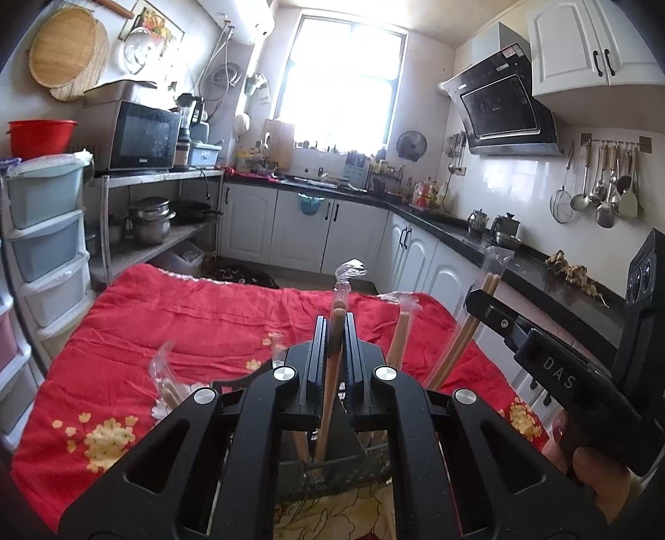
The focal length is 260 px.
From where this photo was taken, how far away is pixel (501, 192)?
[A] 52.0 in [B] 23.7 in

[A]

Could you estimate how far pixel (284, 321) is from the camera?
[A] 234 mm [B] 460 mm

[B]

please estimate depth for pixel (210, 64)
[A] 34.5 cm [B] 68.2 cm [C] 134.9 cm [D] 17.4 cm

[C]

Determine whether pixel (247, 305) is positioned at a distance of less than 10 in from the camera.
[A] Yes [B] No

[B]

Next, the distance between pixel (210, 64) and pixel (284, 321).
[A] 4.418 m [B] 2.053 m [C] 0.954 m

[B]

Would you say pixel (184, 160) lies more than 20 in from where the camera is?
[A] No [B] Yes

[B]

